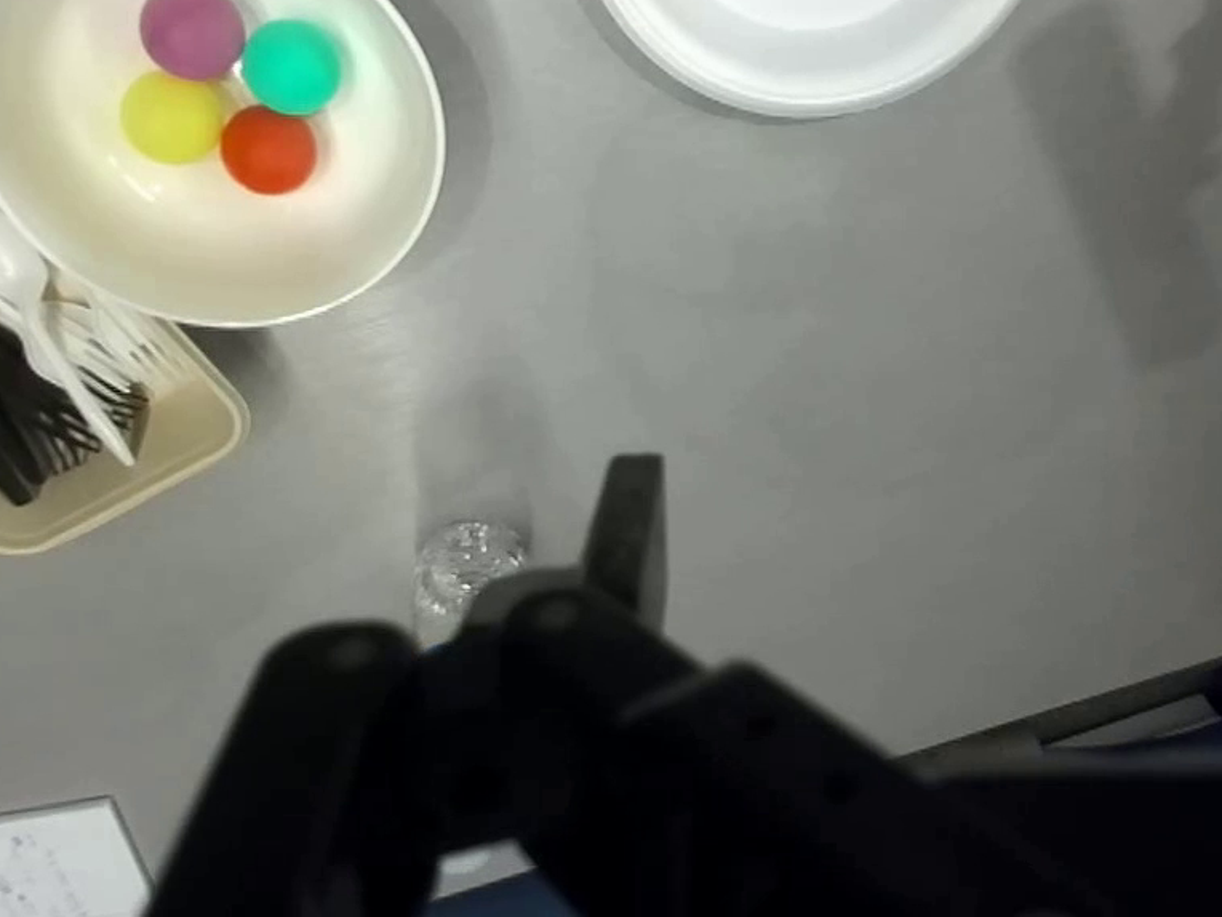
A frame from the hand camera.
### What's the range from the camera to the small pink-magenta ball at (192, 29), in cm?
46.9cm.

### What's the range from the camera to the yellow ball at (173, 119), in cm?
48.7cm.

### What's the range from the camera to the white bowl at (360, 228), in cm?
52.2cm.

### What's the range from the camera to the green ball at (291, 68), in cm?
48.0cm.

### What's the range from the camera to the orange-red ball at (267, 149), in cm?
49.7cm.

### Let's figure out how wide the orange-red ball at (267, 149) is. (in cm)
4.0cm.

